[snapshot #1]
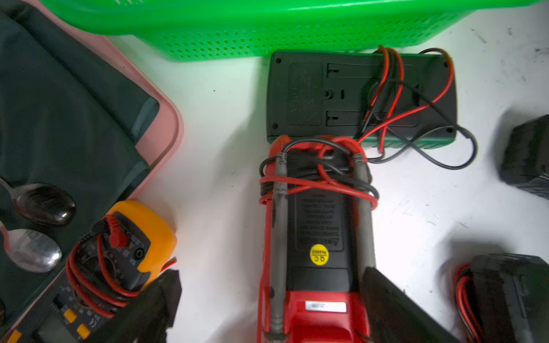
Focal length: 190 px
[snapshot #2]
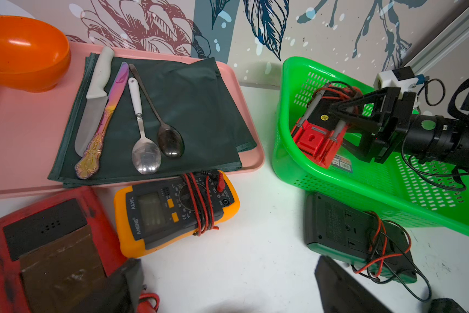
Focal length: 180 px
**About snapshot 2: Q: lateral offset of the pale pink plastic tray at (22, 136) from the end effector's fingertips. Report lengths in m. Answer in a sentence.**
The side-to-side move that centers the gripper on the pale pink plastic tray at (22, 136) is 0.268 metres left.

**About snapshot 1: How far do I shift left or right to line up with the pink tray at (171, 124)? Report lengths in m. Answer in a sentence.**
Measured sideways from the fingers, the position of the pink tray at (171, 124) is 0.105 metres left.

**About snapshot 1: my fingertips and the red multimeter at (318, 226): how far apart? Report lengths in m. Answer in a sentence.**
Measured at the fingertips, my distance to the red multimeter at (318, 226) is 0.044 metres.

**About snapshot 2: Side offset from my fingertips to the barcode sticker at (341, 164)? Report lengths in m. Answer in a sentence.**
The off-center distance of the barcode sticker at (341, 164) from the gripper centerline is 0.233 metres right.

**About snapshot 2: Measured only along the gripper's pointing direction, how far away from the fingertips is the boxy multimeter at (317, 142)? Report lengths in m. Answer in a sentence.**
The fingertips would draw level with the boxy multimeter at (317, 142) after a forward move of 0.218 metres.

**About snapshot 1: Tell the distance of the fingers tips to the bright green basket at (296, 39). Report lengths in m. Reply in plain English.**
Straight-line range from the fingertips to the bright green basket at (296, 39): 0.176 metres.

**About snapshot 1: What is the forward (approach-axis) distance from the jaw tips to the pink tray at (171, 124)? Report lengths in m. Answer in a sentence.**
Measured along the approach axis, the fingertips are short of the pink tray at (171, 124) by 0.137 metres.

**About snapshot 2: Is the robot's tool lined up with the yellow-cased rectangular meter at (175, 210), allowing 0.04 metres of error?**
No

